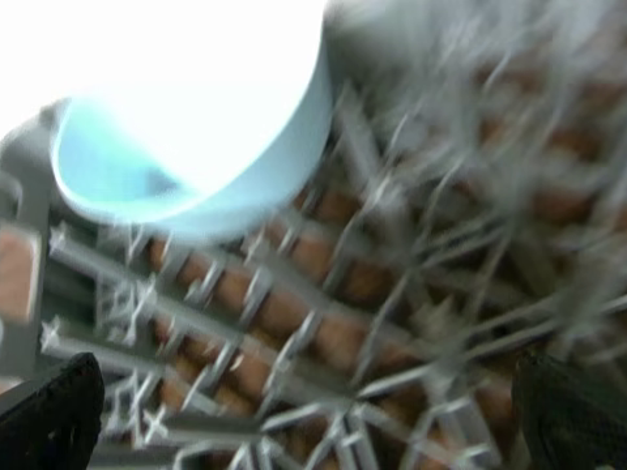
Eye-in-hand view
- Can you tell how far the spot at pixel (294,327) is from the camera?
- I'd estimate 240 millimetres.
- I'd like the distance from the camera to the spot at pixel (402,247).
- About 234 millimetres.
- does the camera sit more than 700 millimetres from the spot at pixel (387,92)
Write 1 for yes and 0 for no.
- 0
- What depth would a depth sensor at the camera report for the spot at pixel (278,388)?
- About 225 millimetres.
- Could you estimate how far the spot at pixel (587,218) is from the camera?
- Depth: 209 millimetres.
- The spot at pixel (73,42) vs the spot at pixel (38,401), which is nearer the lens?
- That would be the spot at pixel (38,401).
